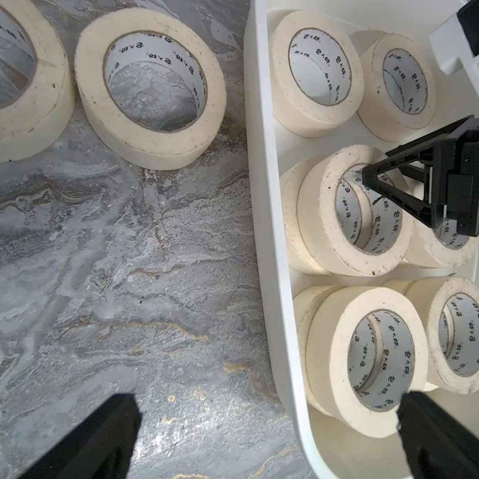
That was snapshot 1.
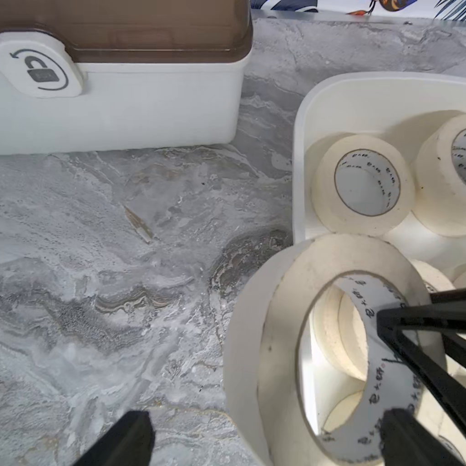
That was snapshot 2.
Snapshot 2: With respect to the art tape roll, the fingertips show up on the left side of the frame.
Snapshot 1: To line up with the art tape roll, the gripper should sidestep right.
